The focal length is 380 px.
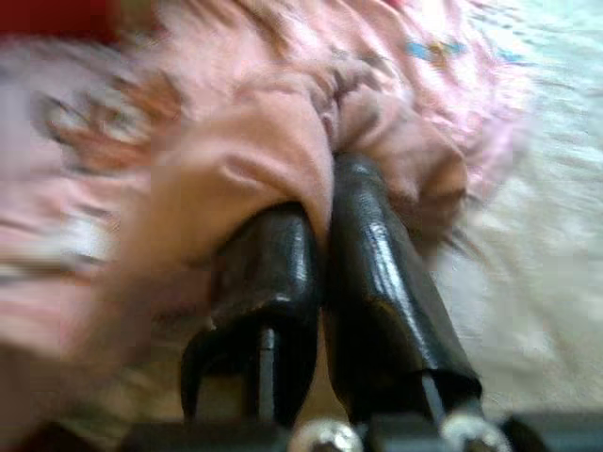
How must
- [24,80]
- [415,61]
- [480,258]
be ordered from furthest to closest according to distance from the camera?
[415,61] > [24,80] > [480,258]

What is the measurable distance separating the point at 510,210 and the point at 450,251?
0.100 metres

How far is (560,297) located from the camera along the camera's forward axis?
1.199 feet

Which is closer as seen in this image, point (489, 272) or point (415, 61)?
point (489, 272)

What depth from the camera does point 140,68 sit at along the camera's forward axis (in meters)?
0.474

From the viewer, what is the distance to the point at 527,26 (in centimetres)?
63.9

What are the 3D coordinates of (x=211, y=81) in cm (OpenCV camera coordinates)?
(-10.9, -17.8, 46.9)

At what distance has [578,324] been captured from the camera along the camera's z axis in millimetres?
351

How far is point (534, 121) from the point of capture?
0.508 metres

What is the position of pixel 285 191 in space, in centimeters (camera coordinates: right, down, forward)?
(-0.2, -0.5, 6.2)

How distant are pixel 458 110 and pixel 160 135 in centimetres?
35.6

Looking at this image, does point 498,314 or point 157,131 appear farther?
point 157,131

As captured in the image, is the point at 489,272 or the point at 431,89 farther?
the point at 431,89

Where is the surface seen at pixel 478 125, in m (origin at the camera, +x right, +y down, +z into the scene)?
(0.220, -0.119, 0.454)

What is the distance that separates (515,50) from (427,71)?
18.9 cm

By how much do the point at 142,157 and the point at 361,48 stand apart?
33.5 cm

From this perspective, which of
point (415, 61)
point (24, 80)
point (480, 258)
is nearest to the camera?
point (480, 258)

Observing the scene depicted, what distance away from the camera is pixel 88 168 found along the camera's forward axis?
15.19 inches

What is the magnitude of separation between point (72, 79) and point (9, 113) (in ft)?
0.276

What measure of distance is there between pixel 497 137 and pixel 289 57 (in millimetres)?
294

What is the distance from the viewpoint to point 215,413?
6.6 cm

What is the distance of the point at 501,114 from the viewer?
481mm

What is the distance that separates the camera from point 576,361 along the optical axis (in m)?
0.333
